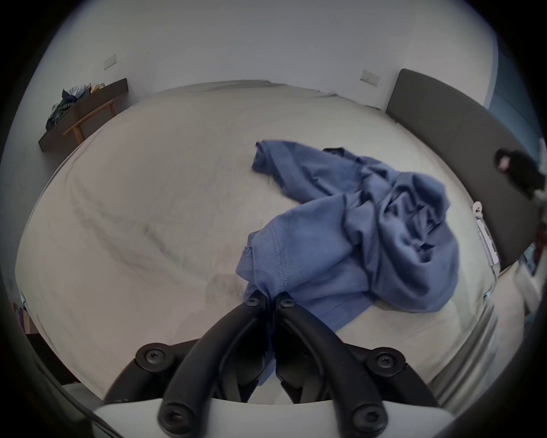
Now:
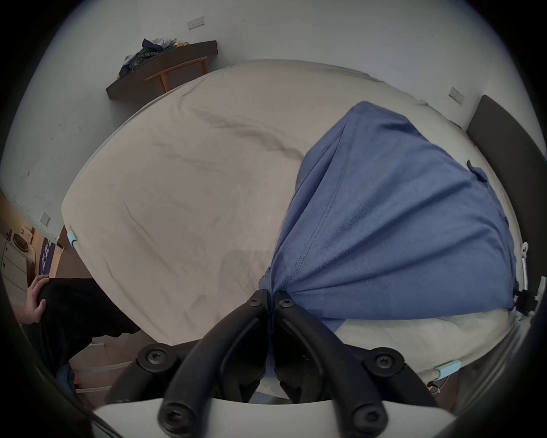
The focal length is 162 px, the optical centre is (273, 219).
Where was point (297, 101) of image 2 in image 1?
[138, 149]
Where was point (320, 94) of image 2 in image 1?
[168, 129]
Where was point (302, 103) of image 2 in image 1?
[141, 149]
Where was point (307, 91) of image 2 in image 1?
[160, 129]
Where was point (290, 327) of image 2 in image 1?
on the gripper
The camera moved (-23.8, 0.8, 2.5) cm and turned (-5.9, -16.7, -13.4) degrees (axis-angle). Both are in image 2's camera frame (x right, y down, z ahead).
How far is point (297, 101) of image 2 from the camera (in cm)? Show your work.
In image 1: (138, 149)
Lens distortion: too large to triangulate
Depth by eye ≈ 30.3 cm
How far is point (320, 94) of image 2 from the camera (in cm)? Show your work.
In image 1: (168, 129)
Lens distortion: too large to triangulate
Depth by eye ≈ 34.2 cm
